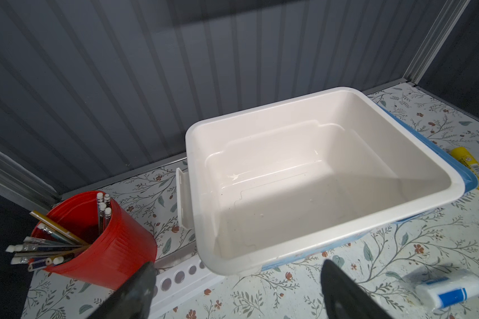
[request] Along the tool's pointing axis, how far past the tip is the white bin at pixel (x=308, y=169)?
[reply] around 33.8 cm
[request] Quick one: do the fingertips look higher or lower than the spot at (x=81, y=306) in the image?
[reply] higher
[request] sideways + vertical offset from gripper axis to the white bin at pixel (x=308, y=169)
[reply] 17.8 cm to the right; 12.9 cm down
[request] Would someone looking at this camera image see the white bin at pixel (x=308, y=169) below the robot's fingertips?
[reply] no
